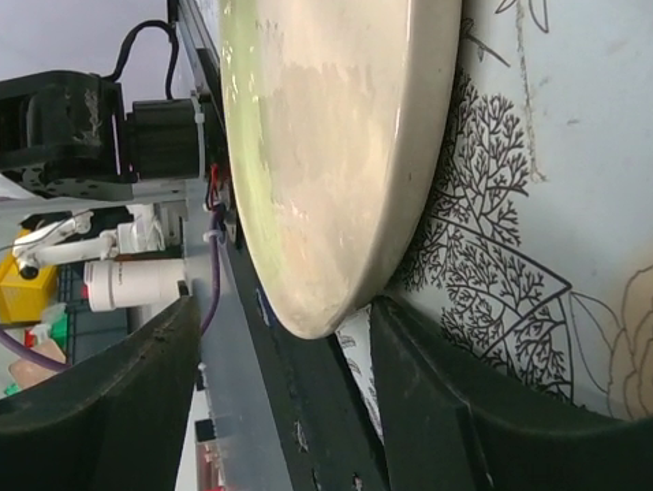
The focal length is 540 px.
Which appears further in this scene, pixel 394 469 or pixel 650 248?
pixel 394 469

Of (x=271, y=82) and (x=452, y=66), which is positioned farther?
(x=271, y=82)

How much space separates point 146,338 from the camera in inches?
3.95

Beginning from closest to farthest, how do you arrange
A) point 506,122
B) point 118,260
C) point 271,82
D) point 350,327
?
point 506,122, point 350,327, point 271,82, point 118,260

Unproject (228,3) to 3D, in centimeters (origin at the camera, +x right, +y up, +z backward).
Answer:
(-5.0, 12.5, -27.0)

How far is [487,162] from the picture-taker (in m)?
0.107

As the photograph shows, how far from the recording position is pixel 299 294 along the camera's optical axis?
0.206 meters

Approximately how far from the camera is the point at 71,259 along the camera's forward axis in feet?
4.340

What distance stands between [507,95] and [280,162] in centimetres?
14.7

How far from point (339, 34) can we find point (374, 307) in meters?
0.083

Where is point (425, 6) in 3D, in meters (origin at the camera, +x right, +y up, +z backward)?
(0.020, 0.047, -0.106)

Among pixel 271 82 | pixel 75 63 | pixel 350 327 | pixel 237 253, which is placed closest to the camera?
pixel 350 327

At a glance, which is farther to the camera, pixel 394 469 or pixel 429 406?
pixel 394 469

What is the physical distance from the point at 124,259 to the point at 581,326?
90.8 centimetres

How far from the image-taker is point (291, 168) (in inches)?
8.70

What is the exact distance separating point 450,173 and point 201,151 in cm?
29.8

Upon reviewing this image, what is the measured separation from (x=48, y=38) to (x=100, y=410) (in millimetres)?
672

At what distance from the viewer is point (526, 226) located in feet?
0.325

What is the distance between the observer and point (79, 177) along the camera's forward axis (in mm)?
350

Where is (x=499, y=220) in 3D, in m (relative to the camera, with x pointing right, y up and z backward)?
(0.033, 0.005, -0.106)

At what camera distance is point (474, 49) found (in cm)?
10.6

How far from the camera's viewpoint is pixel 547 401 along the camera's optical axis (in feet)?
0.240

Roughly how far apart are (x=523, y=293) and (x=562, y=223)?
0.017m
